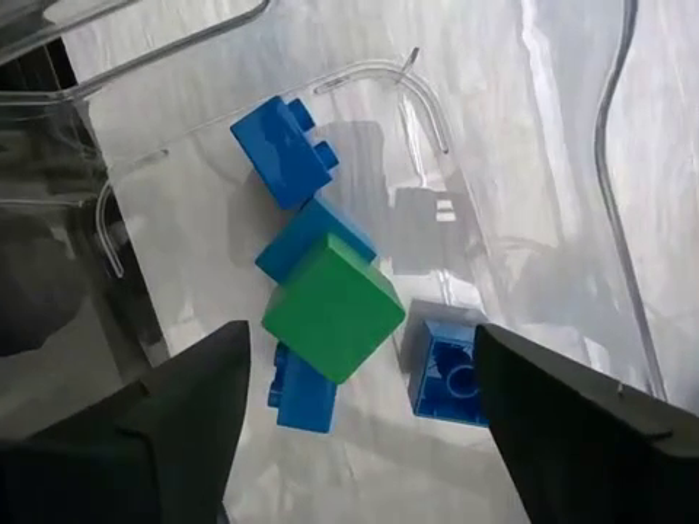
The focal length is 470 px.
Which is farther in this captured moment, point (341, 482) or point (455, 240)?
point (341, 482)

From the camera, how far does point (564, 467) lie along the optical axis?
78 millimetres

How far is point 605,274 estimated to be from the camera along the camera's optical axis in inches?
7.75

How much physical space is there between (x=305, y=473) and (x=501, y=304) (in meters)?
0.117

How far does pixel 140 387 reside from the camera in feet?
0.224

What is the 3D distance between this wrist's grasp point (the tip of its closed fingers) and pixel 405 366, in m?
0.101

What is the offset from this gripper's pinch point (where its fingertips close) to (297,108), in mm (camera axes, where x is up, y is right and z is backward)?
(70, -22, -46)

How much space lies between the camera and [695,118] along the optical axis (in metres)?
0.184

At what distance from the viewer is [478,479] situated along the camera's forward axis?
21.7 cm

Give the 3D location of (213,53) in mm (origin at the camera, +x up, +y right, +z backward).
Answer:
(80, -52, -176)

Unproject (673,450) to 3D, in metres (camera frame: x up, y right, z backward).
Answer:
(-0.023, 0.039, -0.058)

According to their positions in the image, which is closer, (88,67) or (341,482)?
(88,67)

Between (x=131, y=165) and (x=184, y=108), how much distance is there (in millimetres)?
31

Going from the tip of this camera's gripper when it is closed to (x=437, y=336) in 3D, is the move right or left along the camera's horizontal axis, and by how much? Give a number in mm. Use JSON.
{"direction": "right", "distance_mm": 29}

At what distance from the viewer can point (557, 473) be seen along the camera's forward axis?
80 mm

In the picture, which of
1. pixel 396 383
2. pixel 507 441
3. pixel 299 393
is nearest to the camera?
pixel 507 441

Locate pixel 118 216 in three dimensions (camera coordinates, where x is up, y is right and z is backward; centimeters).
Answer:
(1.9, -9.5, -18.9)

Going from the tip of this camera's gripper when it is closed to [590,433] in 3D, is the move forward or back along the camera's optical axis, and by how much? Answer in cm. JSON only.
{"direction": "back", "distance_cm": 3.8}

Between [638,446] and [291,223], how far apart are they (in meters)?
0.118

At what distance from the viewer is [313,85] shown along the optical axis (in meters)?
0.180

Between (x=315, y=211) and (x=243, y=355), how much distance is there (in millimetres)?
76

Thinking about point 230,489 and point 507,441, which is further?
point 230,489

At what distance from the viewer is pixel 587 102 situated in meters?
0.182

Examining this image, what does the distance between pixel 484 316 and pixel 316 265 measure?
0.091 m

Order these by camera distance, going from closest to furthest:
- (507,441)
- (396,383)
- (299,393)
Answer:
(507,441)
(299,393)
(396,383)

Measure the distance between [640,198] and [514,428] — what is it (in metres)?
0.140

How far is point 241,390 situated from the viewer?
0.298 feet
